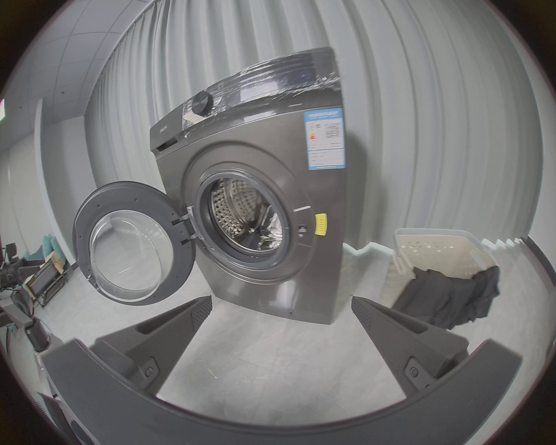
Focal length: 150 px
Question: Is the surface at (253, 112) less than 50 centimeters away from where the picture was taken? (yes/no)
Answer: Yes.

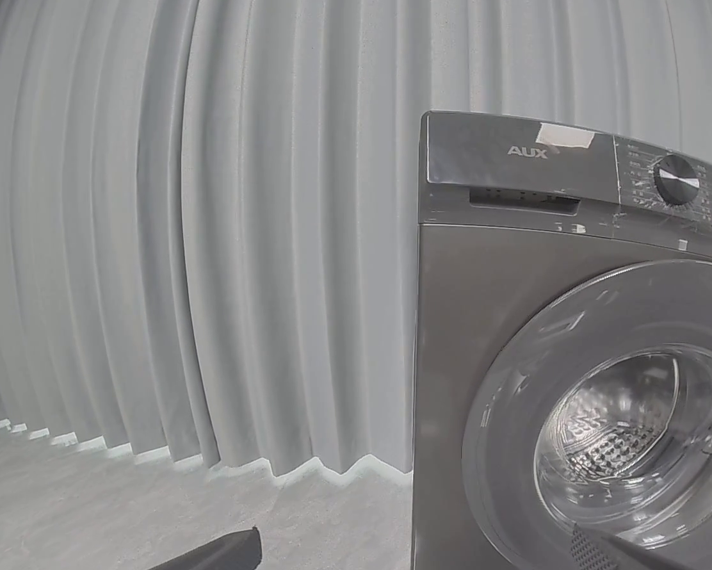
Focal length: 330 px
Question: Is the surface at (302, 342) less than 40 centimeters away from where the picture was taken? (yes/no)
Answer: No.

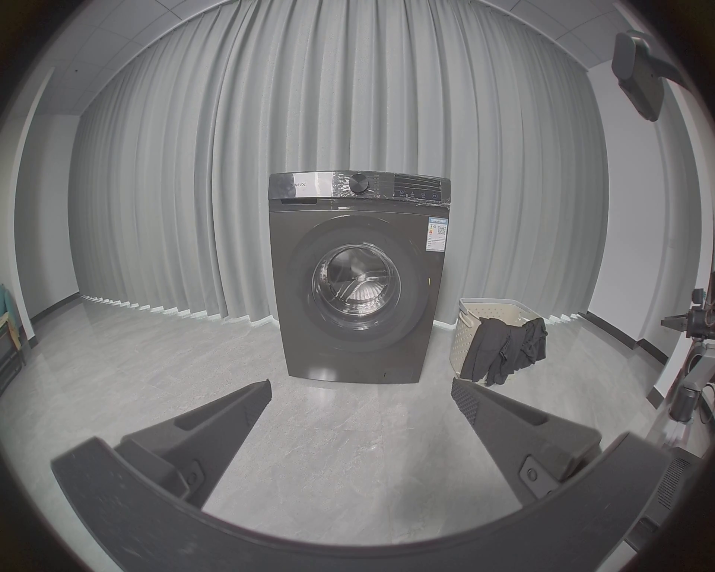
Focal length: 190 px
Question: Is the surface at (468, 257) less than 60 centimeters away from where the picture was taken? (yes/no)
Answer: No.

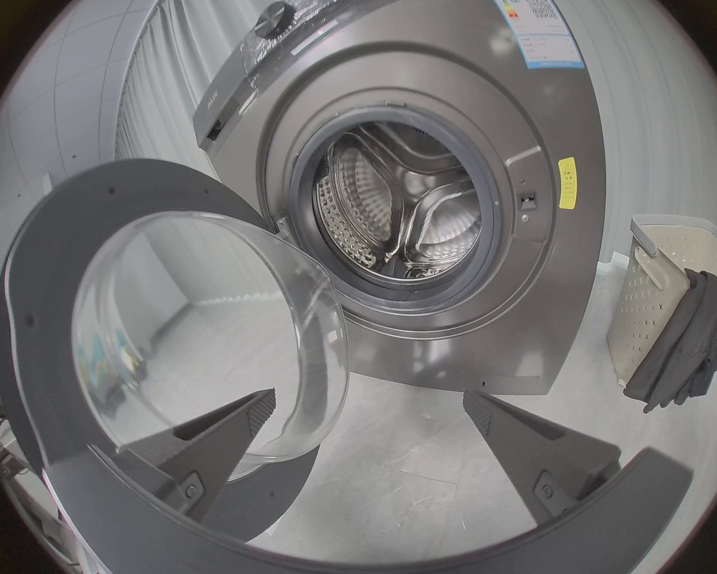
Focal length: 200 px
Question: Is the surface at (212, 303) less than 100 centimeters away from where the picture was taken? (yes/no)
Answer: No.

